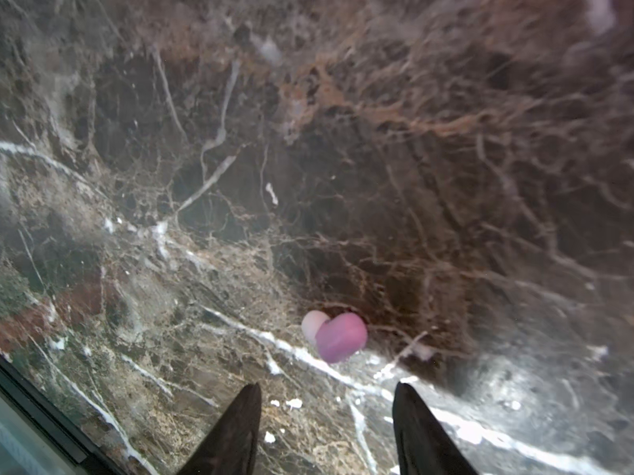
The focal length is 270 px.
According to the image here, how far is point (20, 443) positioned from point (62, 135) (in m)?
0.33

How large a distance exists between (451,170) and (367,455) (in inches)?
4.77

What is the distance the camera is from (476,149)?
0.272 feet

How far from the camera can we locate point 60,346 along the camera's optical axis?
218 mm

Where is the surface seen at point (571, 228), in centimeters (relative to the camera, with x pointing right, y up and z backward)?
(7.5, 0.2, -7.7)

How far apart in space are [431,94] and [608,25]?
0.04m

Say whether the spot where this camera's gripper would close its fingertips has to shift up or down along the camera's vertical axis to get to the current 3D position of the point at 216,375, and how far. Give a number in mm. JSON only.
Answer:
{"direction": "down", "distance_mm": 19}

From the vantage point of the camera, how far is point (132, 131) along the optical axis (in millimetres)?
141

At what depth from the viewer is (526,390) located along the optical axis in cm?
8.8

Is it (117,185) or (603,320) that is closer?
(603,320)

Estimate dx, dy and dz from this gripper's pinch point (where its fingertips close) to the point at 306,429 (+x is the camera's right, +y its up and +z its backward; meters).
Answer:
(-0.007, -0.037, -0.038)

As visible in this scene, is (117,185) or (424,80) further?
(117,185)

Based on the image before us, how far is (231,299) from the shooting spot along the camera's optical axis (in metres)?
0.14

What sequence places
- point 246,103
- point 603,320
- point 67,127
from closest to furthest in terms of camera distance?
point 603,320 → point 246,103 → point 67,127

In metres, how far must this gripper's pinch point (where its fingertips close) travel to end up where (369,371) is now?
0.03

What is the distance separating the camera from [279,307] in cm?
12.4

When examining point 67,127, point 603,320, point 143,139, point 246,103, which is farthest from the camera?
point 67,127

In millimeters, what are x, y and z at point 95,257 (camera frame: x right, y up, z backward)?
(-142, -12, -175)

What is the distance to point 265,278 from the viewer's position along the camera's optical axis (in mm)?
124

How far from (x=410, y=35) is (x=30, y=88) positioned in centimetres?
21.8

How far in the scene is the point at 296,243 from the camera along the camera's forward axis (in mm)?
114

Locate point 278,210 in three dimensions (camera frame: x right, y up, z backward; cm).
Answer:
(-1.6, 1.0, -11.5)

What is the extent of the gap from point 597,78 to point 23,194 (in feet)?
1.01

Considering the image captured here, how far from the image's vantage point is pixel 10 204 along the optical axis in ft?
0.67

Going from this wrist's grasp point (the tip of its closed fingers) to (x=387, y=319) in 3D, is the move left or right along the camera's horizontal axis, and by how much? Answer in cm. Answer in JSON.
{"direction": "right", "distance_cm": 2.6}

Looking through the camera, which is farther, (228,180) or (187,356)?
(187,356)

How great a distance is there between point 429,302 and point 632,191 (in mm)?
62
